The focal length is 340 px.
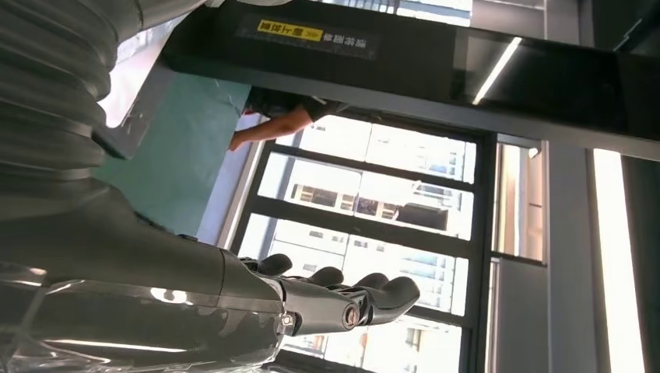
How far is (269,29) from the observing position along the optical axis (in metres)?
0.398

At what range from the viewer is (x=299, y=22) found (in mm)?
401

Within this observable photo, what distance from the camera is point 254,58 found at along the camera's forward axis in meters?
0.385

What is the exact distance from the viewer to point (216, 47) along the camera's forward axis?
0.390 metres

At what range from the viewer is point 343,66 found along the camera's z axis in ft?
1.247

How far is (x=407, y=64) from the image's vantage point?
15.00 inches

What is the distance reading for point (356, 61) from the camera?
0.382 m
